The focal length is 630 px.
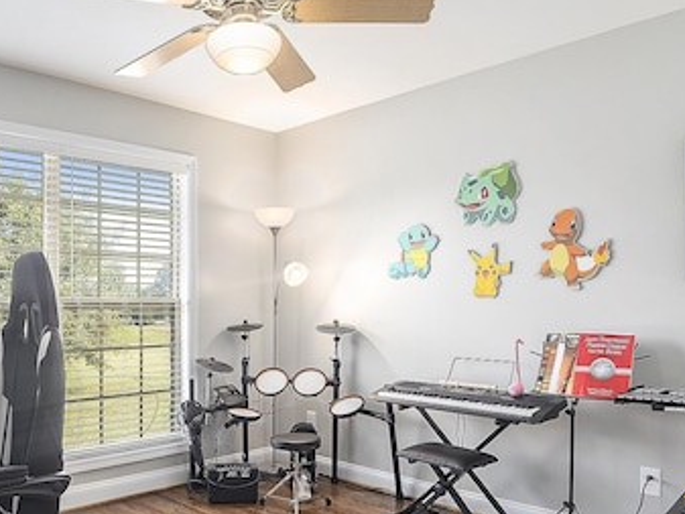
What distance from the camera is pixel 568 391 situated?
10.4 ft

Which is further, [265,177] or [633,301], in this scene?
[265,177]

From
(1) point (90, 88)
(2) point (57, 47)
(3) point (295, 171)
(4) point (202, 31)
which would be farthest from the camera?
(3) point (295, 171)

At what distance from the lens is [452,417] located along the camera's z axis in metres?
3.86

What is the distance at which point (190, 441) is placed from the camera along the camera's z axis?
4.08 meters

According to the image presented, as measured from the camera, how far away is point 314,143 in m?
4.74

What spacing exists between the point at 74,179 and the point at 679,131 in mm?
3202

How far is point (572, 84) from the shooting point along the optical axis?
3.59 m

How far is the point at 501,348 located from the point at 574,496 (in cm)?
85

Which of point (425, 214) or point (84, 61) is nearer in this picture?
point (84, 61)

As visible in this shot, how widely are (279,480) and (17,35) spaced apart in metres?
3.13

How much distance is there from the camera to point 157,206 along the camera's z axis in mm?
4182

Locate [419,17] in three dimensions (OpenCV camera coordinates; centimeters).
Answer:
(25, -82, 235)

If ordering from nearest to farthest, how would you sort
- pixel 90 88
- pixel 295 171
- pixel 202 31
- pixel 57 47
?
pixel 202 31 < pixel 57 47 < pixel 90 88 < pixel 295 171

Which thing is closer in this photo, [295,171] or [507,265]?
[507,265]

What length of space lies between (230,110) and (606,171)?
2.36 m

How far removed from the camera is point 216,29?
223 cm

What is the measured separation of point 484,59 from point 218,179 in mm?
1903

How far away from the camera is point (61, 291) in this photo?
11.8 ft

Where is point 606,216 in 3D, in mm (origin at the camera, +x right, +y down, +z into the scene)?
(1299, -188, 3448)

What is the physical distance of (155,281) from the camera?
4.14m

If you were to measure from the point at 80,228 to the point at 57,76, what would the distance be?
89 centimetres

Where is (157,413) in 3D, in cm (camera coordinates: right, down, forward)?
(-125, 106, 407)
